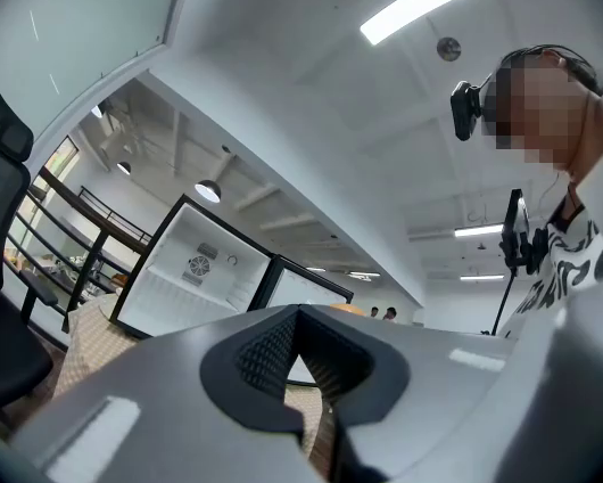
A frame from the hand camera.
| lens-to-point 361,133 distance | 2.4 metres |
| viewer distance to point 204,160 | 3.9 metres |
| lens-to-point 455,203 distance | 2.7 metres |
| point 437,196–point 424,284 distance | 3.4 metres |
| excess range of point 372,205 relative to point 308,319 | 2.8 metres |
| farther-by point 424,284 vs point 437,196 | 2.1 metres |
